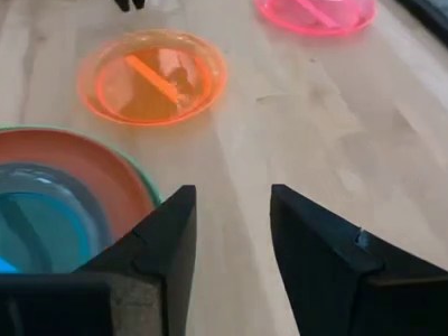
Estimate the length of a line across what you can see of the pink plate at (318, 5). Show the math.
Actual size ≈ 16.0 cm
Edges: (257, 4), (374, 4)
Apparent size = 374 - 257 = 117 px
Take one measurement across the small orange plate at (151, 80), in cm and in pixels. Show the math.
Actual size ≈ 16.1 cm
Edges: (80, 77), (225, 77)
Apparent size = 225 - 80 = 145 px
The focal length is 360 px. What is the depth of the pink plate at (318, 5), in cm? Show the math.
Depth = focal length * actual size / apparent size = 360 * 16.0 / 117 = 49.2 cm
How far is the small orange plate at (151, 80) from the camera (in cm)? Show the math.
Depth = focal length * actual size / apparent size = 360 * 16.1 / 145 = 40.0 cm
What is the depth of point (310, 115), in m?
0.36
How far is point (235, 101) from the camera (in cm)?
37.7
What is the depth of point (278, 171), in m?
0.32
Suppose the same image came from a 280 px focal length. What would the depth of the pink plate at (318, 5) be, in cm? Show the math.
Depth = focal length * actual size / apparent size = 280 * 16.0 / 117 = 38.3 cm
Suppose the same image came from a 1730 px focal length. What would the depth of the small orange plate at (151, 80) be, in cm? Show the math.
Depth = focal length * actual size / apparent size = 1730 * 16.1 / 145 = 192.1 cm
